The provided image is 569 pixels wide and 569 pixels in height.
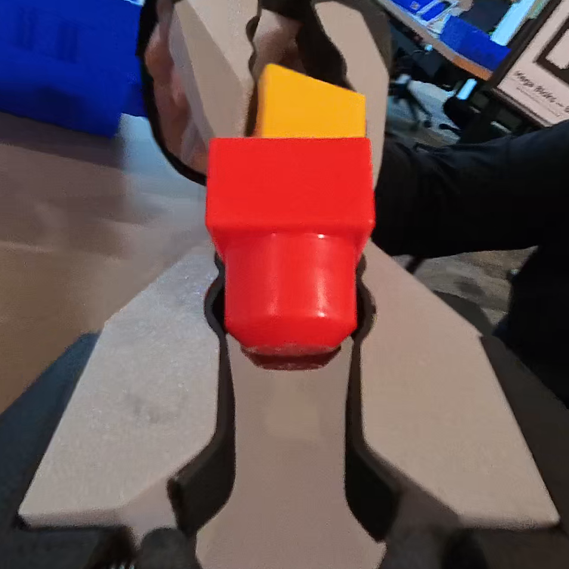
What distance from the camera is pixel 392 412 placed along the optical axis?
3.04 inches

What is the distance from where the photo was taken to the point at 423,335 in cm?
9.3

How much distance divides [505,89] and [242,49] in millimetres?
941

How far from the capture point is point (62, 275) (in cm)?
25.4

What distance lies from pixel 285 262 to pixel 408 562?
5.1cm

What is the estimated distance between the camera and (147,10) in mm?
206

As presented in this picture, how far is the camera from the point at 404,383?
3.24 inches

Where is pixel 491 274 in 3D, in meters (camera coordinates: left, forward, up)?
(-1.091, 2.482, 0.051)

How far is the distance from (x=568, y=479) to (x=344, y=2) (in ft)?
0.642

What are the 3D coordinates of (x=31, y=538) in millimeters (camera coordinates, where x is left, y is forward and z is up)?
(32, 62, -32)

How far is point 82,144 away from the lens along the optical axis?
1.137 feet

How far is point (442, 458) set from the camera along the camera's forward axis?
0.070 m

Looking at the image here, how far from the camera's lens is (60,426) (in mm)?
76

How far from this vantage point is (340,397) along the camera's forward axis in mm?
273

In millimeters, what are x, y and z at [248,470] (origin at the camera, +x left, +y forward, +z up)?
(15, 216, -84)
